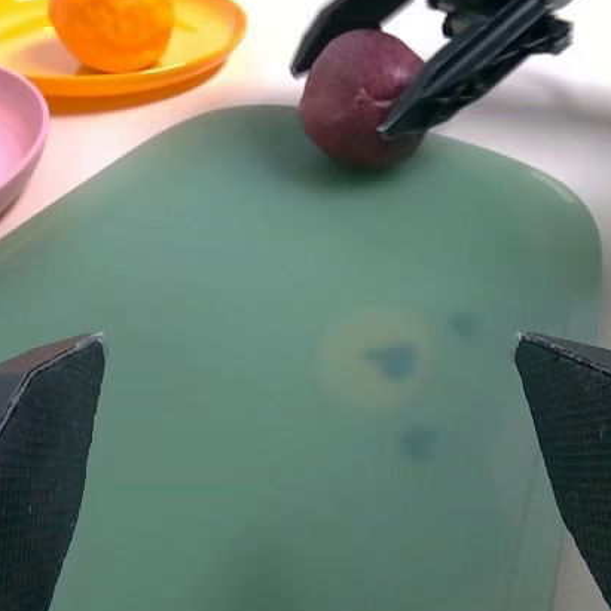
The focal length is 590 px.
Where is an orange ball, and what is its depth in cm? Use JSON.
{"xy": [110, 3], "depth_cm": 31.4}
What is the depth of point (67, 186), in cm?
26.4
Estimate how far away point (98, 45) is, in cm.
32.8
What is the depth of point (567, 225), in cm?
23.8
